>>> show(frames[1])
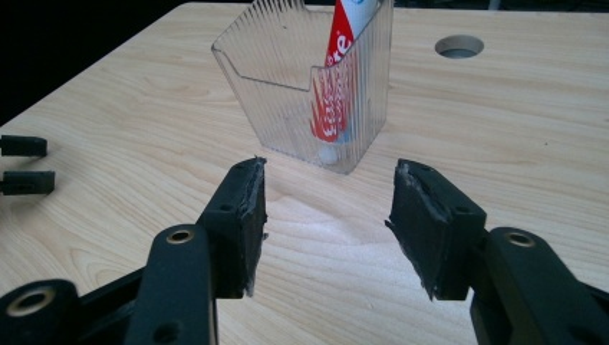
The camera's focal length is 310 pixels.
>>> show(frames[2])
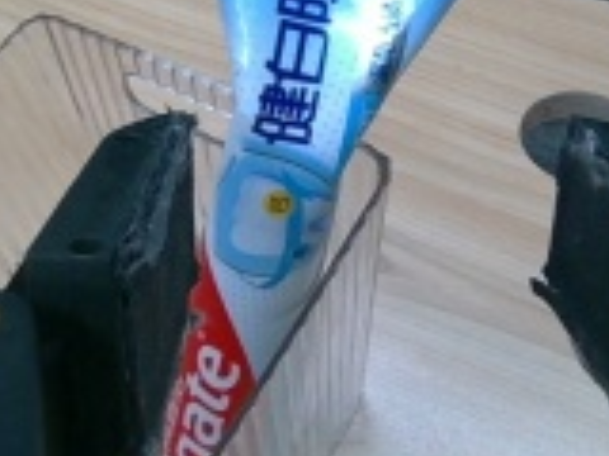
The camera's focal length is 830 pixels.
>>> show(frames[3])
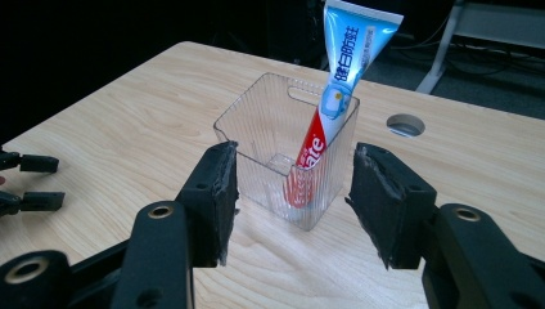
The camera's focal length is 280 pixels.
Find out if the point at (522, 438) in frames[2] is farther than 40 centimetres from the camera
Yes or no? No.
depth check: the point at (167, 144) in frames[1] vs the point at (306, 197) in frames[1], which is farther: point at (167, 144) in frames[1]
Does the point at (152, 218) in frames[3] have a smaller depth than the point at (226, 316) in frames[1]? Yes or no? Yes.
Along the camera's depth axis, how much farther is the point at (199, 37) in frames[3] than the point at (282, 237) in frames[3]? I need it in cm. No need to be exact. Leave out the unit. 125
